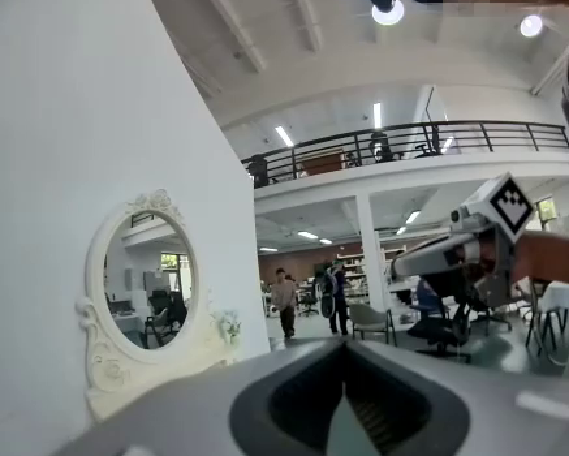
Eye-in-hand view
1. I want to know how far pixel (294, 67) is from pixel (277, 95). (in m) Leave out the unit.
0.77
2. What's the depth to pixel (207, 87), in m? Leave out the unit.
4.36
3. Judge whether pixel (254, 80) lies more than 8.2 metres away from the camera. Reply YES or NO.
NO.
4. What is the Euclidean distance between pixel (207, 87) and pixel (311, 206), in m? Leave out the unit.
3.96
